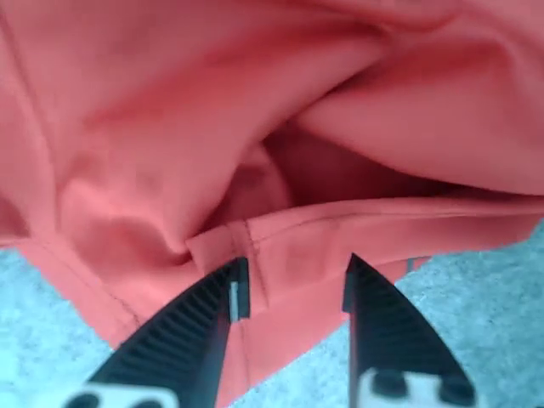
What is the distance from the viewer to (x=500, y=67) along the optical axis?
0.117 metres

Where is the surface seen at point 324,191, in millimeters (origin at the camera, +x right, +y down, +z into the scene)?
(20, -5, 139)

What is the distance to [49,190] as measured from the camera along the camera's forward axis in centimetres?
13.2

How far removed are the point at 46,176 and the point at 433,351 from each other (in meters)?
0.128

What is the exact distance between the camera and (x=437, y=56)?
0.118 meters

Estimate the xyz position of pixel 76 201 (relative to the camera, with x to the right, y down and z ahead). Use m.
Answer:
(-0.066, -0.001, 0.132)

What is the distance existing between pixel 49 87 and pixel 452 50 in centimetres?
12.5

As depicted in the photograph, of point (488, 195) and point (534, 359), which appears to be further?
point (534, 359)

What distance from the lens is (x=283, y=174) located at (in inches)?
5.35

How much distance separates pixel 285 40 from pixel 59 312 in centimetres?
14.8

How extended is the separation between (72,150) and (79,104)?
16mm

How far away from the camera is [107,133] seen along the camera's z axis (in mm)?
122

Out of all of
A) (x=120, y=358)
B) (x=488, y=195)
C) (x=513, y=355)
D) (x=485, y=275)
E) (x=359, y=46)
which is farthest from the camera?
(x=513, y=355)

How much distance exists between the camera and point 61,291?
161mm

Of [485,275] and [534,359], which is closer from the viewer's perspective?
[485,275]

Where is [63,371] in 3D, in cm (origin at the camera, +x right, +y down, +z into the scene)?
(-10.0, 8.0, 18.5)

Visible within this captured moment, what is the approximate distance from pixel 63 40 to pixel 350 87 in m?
0.088

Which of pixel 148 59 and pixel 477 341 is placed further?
pixel 477 341

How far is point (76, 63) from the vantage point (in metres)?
0.116

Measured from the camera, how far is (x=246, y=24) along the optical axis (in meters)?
0.113

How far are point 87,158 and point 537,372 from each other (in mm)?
239

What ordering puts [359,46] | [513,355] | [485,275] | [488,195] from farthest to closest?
[513,355] > [485,275] > [488,195] > [359,46]

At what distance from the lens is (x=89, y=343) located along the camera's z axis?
0.178m
